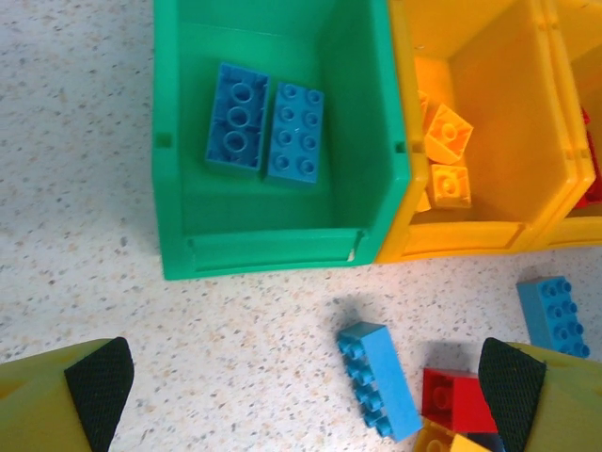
(1) Quick one: depth of the green plastic bin at (274, 249)? Roughly is fine. Tell me briefly.
Solution: I'd say 8 inches.
(2) Work out which of point (445, 17) and point (163, 222) is closer to the camera. Tell me briefly.
Solution: Point (163, 222), it seems.
(3) Give the depth of point (233, 107) relative to the camera. Roughly is fine. Tell me briefly.
Solution: About 9 inches.
(4) How far is it from the green plastic bin at (274, 249) over to point (163, 222)? Roughly is fine. Tell me briefly.
Solution: About 2 inches, straight-line.
(5) What distance is point (467, 93) from the camera at? Roughly is fine. Tell me briefly.
Solution: Roughly 11 inches from the viewpoint.
